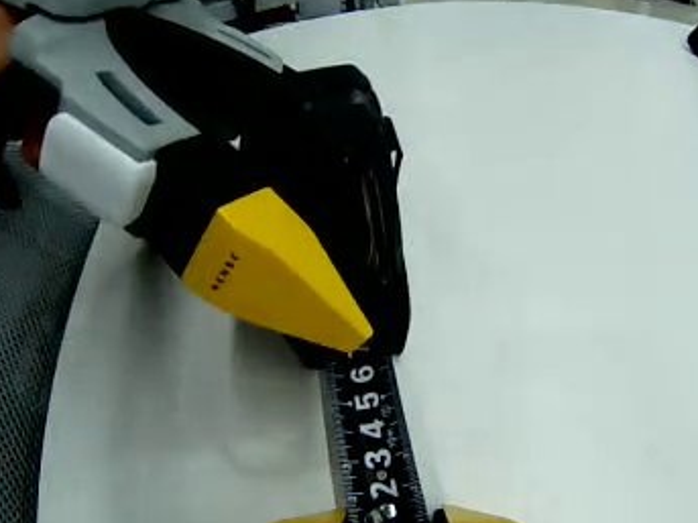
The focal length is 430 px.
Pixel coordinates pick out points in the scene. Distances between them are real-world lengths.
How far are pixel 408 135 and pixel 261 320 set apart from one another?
0.563ft

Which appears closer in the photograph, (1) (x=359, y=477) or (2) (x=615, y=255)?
(1) (x=359, y=477)

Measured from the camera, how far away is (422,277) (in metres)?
0.177

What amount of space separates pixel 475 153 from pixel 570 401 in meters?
0.145

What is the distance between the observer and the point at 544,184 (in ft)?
0.672

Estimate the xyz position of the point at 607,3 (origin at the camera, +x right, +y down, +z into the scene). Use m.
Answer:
(1.983, -2.154, 2.547)

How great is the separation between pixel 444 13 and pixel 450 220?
325 mm

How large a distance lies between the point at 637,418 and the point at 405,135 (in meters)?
0.193

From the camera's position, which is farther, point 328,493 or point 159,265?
point 159,265

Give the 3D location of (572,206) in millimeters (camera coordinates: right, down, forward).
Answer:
(110, -30, 193)

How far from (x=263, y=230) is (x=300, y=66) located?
11.10 inches

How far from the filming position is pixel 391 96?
0.919 feet

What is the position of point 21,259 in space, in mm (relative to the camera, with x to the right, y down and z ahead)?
(-187, -7, 194)

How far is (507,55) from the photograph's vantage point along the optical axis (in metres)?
0.313

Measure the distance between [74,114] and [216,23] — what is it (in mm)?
103

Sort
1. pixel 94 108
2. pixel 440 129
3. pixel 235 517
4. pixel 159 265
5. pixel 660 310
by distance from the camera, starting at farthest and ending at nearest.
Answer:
pixel 440 129, pixel 159 265, pixel 660 310, pixel 235 517, pixel 94 108

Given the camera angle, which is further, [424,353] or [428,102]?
[428,102]

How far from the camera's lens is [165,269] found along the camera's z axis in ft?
0.669

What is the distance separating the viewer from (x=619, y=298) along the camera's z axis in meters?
0.155

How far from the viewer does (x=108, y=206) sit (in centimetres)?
9.9

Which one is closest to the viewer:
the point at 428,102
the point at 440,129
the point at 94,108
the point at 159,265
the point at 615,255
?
the point at 94,108

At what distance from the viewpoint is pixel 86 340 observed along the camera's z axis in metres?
0.183

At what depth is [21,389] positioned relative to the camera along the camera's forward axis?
16.9 cm
